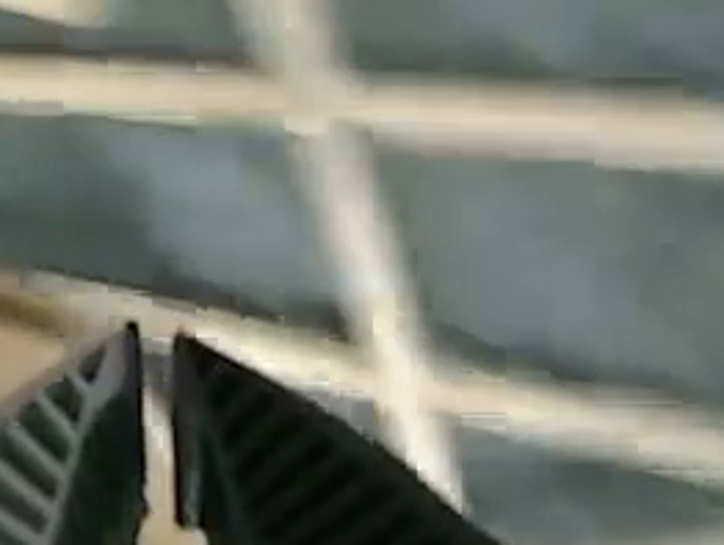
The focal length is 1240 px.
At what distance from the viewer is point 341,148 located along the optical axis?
0.476 ft

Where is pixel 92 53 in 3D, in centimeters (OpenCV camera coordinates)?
(-3.1, -2.5, 13.9)

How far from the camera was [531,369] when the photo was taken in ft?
0.539

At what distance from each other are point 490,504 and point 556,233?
0.143 ft

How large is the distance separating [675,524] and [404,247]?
6.0 centimetres

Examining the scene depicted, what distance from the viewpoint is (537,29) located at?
0.140 m

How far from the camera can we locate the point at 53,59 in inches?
5.47

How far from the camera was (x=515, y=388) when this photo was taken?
16.5 cm

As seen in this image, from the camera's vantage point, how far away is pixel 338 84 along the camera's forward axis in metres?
0.141

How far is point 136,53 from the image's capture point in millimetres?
140

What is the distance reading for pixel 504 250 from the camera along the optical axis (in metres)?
0.154

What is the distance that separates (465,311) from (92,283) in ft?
0.155

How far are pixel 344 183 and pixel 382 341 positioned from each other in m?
0.023

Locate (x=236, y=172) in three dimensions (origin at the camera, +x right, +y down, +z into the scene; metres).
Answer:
(-0.015, -0.012, 0.147)

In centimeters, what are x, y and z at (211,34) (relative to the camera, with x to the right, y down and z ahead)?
(-1.7, -2.7, 13.9)

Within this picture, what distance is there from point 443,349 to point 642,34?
1.85 inches

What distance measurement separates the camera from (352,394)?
16.5 centimetres
